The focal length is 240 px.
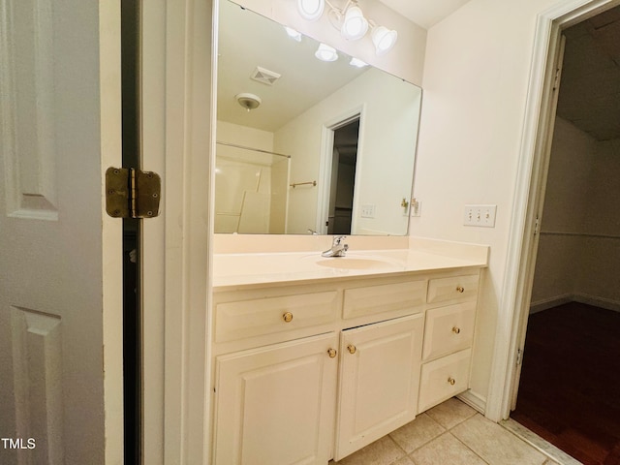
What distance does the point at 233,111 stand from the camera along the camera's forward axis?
113 centimetres

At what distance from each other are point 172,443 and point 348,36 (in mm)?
1694

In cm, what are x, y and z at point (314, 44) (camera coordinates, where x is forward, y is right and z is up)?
(123, 2, 96)

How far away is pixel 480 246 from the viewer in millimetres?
1242

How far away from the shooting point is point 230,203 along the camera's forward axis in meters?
1.14

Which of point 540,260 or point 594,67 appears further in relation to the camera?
point 540,260

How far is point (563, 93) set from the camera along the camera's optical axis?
205 cm

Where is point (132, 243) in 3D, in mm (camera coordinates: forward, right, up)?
(477, -350, -22)

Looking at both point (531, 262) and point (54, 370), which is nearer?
point (54, 370)

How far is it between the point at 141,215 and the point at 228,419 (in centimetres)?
60

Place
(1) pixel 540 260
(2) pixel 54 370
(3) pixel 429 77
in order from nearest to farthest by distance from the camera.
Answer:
(2) pixel 54 370 → (3) pixel 429 77 → (1) pixel 540 260

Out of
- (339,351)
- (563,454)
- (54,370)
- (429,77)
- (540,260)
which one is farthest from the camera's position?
(540,260)

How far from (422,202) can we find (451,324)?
739mm

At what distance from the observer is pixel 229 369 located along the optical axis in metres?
0.65

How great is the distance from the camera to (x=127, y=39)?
1.43 ft

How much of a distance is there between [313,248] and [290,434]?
813mm

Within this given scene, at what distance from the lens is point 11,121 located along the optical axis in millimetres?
402

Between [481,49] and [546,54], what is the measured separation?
31cm

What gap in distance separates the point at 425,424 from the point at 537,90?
1.60m

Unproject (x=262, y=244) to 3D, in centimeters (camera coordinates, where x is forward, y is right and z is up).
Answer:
(122, -24, -6)

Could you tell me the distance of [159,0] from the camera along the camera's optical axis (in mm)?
383

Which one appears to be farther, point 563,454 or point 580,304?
point 580,304

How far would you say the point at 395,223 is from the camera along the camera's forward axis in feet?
5.25
